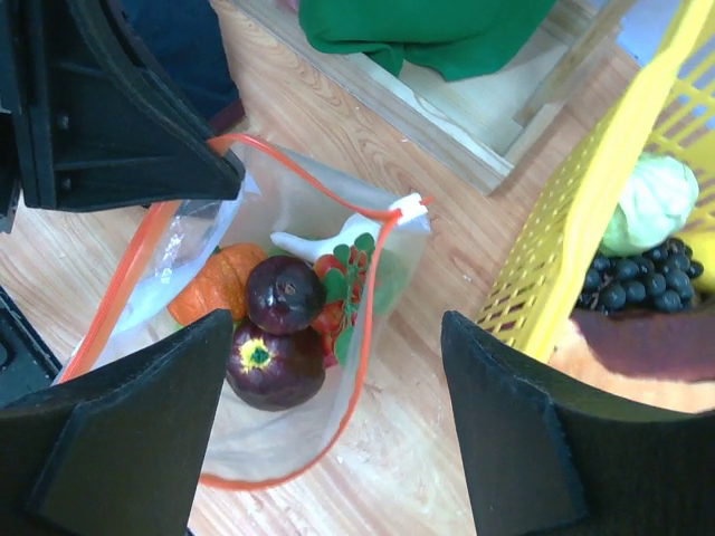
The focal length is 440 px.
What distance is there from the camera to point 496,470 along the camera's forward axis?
0.093 metres

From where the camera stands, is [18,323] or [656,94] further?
[18,323]

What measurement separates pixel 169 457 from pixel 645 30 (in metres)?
0.665

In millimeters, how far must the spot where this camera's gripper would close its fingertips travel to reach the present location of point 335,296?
135

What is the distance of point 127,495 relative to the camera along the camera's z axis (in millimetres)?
82

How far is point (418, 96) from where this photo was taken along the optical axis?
434mm

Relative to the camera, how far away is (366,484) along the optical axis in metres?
0.401

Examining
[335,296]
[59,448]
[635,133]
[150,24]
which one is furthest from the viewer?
[150,24]

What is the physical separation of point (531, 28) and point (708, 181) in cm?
22.8

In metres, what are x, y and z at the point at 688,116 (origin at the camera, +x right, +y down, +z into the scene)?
(0.263, -0.117, 0.338)

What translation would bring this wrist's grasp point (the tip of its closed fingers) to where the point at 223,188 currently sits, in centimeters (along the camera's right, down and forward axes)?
(-5.6, -5.6, 5.8)

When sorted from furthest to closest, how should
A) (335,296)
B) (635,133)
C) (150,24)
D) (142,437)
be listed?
(150,24) → (335,296) → (635,133) → (142,437)

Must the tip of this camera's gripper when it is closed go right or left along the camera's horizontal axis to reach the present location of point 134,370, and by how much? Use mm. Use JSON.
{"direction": "left", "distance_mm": 40}

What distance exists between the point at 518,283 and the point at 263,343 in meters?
0.196

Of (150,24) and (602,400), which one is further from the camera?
(150,24)

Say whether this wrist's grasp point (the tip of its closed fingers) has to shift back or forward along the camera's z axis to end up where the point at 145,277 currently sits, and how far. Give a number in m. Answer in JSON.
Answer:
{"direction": "forward", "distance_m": 0.063}

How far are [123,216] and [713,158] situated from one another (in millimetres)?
540

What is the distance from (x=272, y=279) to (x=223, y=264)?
4.1 cm

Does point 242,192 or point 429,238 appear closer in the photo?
point 242,192

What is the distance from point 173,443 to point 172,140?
0.125 meters

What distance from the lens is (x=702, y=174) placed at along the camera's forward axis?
37.5cm

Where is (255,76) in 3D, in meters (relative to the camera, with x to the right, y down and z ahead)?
(-0.111, -0.211, 0.484)

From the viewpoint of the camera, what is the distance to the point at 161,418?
95 mm

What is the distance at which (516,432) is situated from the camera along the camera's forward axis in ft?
0.270

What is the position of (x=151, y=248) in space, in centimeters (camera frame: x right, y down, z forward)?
(-9.8, -0.8, 20.9)

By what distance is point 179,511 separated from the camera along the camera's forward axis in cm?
10.6

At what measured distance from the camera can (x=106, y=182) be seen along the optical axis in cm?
18.4
